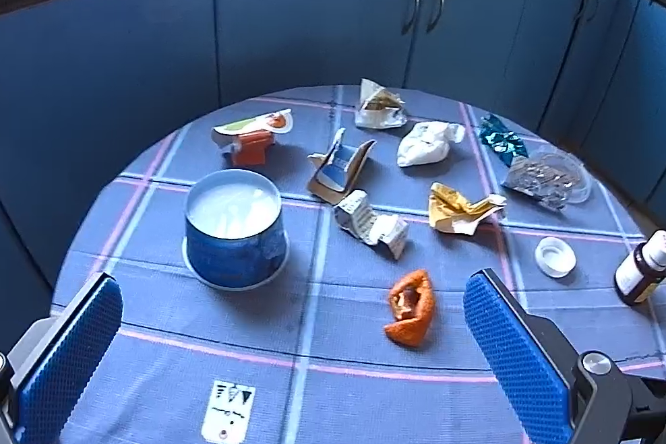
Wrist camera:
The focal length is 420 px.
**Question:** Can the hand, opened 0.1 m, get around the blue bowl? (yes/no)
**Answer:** yes

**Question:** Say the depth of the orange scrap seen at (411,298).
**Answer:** about 0.284 m

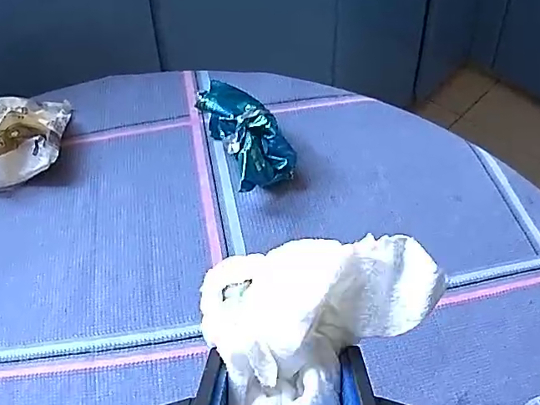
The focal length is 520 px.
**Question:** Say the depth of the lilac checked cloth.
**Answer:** about 0.227 m

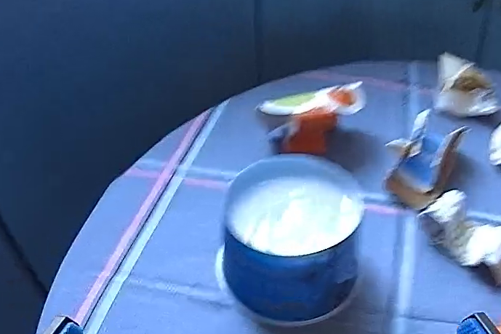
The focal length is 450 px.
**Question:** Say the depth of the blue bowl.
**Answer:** about 0.222 m

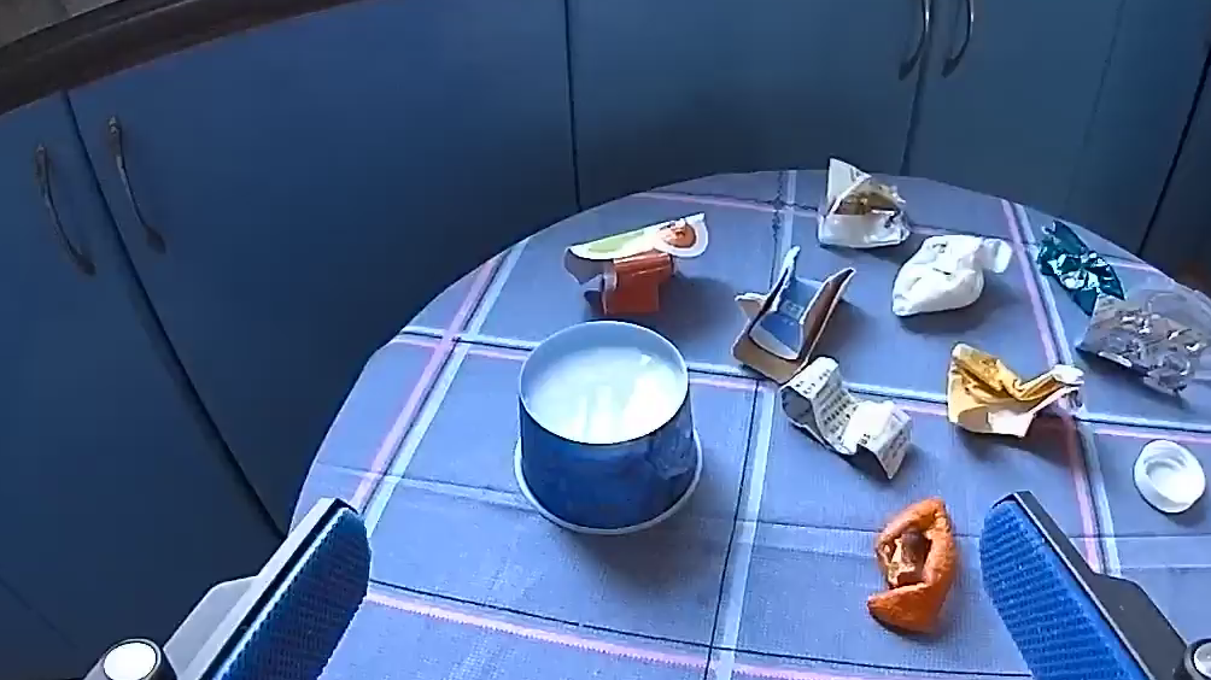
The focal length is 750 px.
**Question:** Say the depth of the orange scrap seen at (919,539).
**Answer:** about 0.289 m

